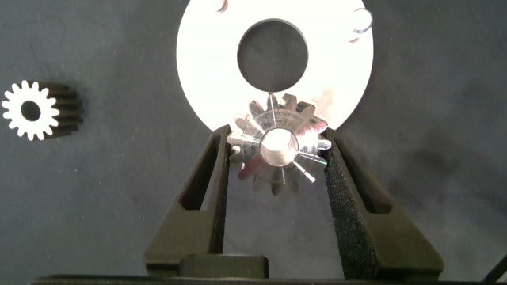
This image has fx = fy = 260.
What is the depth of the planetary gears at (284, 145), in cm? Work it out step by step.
True size ≈ 4.0 cm
Edge pixels: (234, 120), (322, 164)
Size in pixels = sqrt((322 - 234)^2 + (164 - 120)^2) = 98 px
Distance from the camera = focal length * true size / size in pixels = 260 * 4.0 / 98 = 10.6 cm
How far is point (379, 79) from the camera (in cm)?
18.6
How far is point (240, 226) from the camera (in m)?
0.212
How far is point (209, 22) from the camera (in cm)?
17.8
